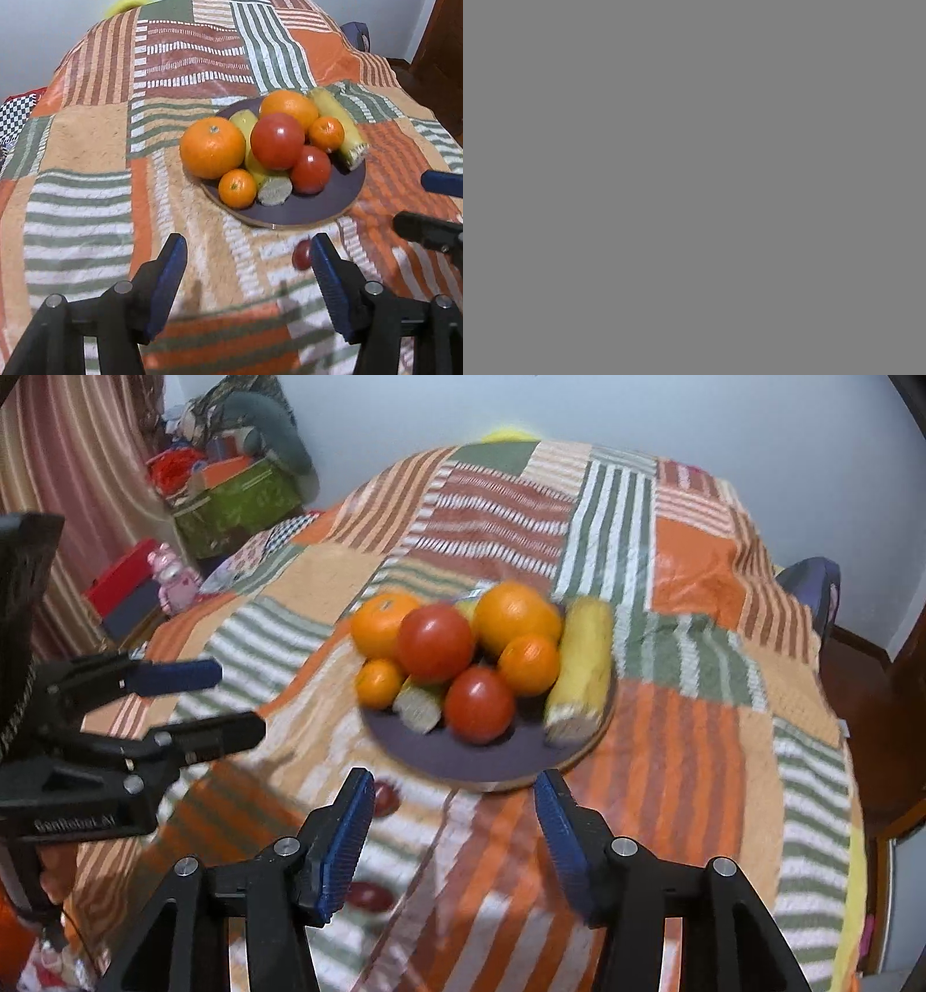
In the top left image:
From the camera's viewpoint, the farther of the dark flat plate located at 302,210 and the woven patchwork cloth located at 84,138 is the woven patchwork cloth.
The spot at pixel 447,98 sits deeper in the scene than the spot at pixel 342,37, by 91.7 cm.
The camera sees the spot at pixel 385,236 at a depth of 21.5 cm.
